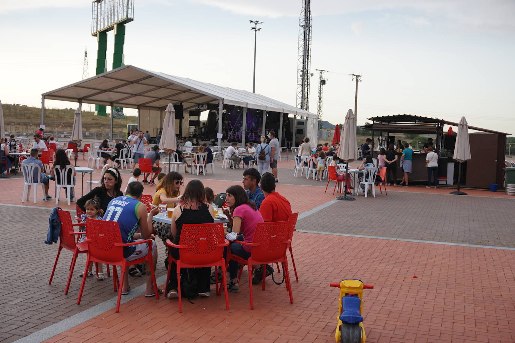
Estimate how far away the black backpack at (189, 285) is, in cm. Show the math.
Edges: (188, 268), (190, 299)
Actual size ≈ 32.1 cm
Size in pixels = √((190 - 188)² + (299 - 268)²) = 31 px
Focal length ≈ 480 px
Distance from the camera = focal length × actual size / size in pixels = 480 × 32.1 / 31 = 497.0 cm
